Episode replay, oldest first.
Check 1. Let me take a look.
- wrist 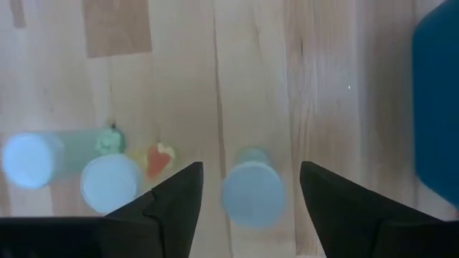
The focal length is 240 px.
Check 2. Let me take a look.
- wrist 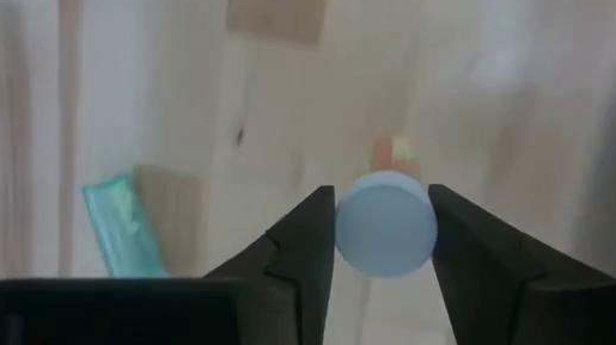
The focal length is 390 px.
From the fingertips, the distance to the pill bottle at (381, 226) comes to 1.5 centimetres.
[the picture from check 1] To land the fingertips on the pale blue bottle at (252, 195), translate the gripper 0.1 centimetres left, 0.2 centimetres down and 1.5 centimetres back.
